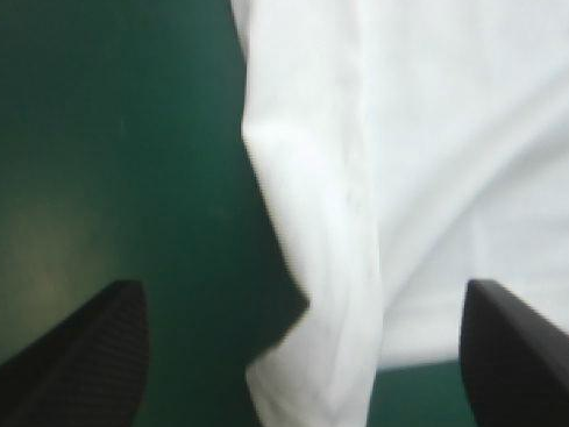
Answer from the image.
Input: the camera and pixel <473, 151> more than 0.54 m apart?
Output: Nope.
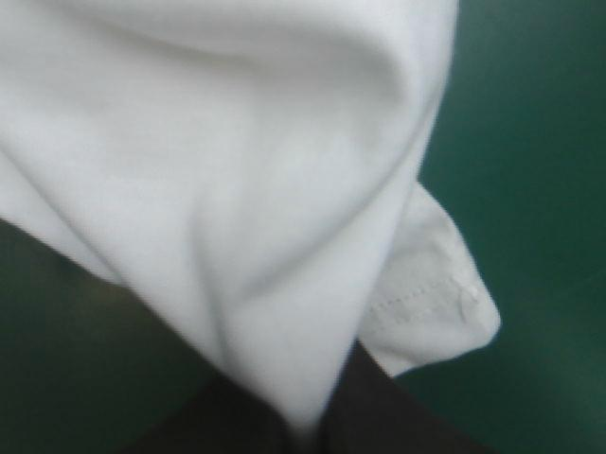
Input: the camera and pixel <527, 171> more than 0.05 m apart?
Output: Yep.
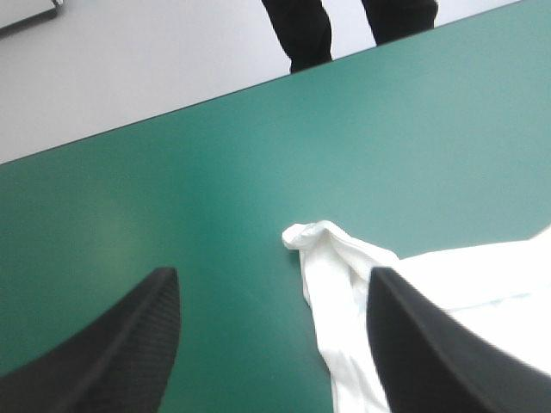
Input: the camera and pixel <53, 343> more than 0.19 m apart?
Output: Yep.
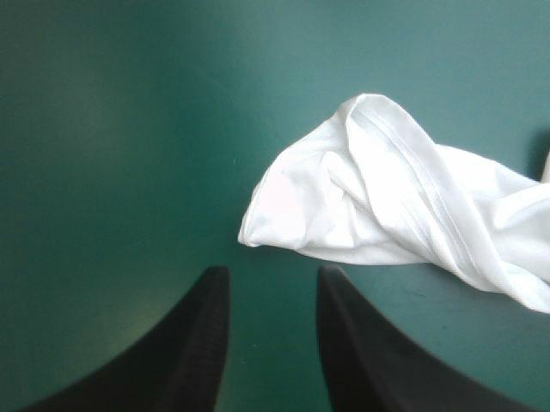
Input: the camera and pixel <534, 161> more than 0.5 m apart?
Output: Nope.
